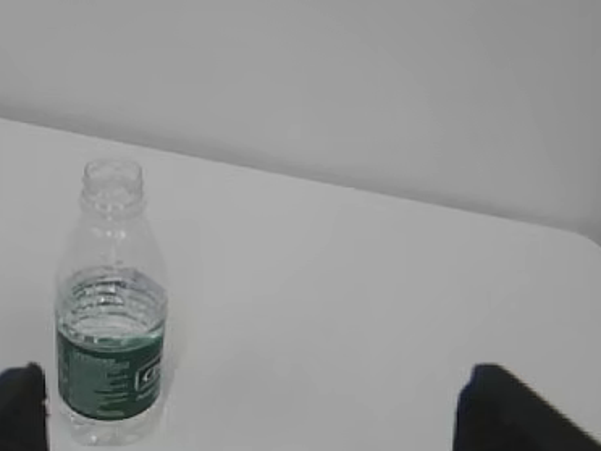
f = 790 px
Prompt: What displacement of the bottle at [110, 283], in camera-frame left/right, up/down and forward/back, would make it coincide with the green label at [107, 383]? Measure in centimeters.
Response: Left 0.6 cm, down 5.6 cm, forward 2.3 cm

Prompt: Is the bottle over 10 cm across? (Y/N)
Response: N

